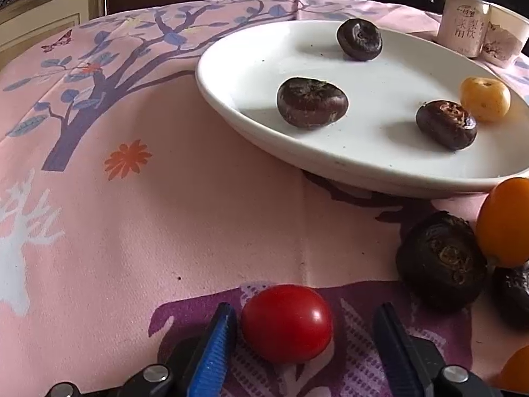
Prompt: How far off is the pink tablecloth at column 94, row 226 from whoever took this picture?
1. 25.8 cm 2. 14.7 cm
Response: 2.

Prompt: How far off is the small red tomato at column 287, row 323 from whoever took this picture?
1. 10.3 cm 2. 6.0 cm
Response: 1.

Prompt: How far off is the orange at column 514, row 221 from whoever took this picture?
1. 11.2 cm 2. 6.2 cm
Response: 1.

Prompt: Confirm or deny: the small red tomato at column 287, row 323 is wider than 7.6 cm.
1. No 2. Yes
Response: 1.

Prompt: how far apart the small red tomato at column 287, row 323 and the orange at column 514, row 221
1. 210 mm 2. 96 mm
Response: 2.

